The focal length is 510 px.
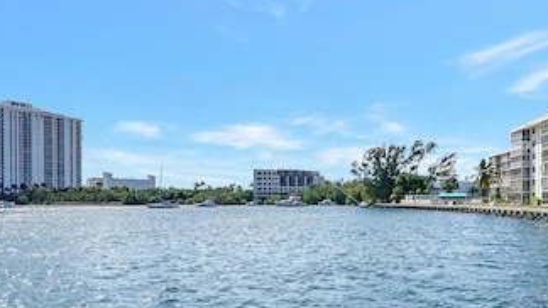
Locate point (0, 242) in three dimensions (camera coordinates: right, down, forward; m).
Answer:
(-22.20, 7.50, 43.98)

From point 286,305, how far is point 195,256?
55.1ft

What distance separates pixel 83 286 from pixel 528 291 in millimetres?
17339

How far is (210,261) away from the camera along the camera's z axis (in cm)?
2911

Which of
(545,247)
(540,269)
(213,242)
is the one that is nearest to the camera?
(540,269)

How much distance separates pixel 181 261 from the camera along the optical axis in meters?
29.4

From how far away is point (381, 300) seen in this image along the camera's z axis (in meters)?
16.6

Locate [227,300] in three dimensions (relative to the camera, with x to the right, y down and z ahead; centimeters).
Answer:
(-156, 504, 1728)

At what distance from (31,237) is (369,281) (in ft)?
128

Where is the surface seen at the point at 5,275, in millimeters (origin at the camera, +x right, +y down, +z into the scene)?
(-12518, 5810, 25056)

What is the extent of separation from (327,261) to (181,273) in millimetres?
8186

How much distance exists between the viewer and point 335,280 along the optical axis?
21.3m

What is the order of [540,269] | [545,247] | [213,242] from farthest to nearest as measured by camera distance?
1. [213,242]
2. [545,247]
3. [540,269]

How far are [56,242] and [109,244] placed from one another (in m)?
5.23

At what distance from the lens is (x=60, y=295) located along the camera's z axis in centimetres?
1933

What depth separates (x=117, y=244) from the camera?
1633 inches

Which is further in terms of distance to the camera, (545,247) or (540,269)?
(545,247)

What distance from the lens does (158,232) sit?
55.8 m

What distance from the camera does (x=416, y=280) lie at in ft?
67.8

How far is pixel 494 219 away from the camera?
72812mm

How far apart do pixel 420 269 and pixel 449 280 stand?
330 cm
